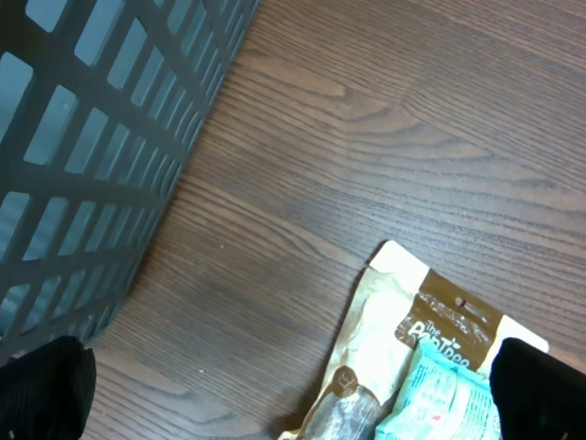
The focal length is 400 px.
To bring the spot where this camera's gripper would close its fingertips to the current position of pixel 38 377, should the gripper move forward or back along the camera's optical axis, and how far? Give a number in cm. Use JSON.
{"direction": "back", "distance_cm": 2.1}

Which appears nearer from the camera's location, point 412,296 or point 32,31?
point 32,31

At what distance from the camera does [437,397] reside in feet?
0.929

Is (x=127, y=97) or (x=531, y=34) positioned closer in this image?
(x=127, y=97)

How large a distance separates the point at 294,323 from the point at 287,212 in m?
0.092

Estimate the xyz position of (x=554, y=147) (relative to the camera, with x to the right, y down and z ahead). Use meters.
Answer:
(0.213, -0.059, 0.328)

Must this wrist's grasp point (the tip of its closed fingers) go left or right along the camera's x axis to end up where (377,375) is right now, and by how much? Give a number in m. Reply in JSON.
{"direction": "right", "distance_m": 0.068}

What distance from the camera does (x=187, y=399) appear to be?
327mm

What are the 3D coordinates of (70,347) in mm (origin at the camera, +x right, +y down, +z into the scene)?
(-49, 28, 85)

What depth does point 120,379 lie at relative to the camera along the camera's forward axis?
0.329 metres

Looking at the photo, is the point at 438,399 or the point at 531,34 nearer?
the point at 438,399

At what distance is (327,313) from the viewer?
326mm

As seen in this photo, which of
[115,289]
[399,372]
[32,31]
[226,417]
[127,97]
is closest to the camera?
[32,31]

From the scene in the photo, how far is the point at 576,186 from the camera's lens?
326mm

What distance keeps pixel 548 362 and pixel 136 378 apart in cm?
32.6

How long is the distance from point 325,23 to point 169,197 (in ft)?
0.644

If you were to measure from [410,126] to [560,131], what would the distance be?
4.77 inches

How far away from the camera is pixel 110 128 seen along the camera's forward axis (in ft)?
0.555

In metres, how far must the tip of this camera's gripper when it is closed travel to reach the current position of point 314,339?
0.240

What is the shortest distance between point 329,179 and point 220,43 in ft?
0.438

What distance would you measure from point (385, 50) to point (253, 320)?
0.251 meters

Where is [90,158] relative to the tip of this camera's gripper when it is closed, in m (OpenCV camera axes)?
(-0.081, -0.060, 0.069)

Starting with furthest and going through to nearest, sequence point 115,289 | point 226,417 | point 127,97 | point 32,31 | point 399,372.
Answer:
point 226,417 → point 399,372 → point 115,289 → point 127,97 → point 32,31

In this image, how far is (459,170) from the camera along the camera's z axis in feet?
1.079

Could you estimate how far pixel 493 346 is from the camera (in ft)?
1.030

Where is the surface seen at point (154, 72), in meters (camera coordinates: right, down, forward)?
(-0.066, -0.070, 0.186)

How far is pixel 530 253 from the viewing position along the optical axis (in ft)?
1.066
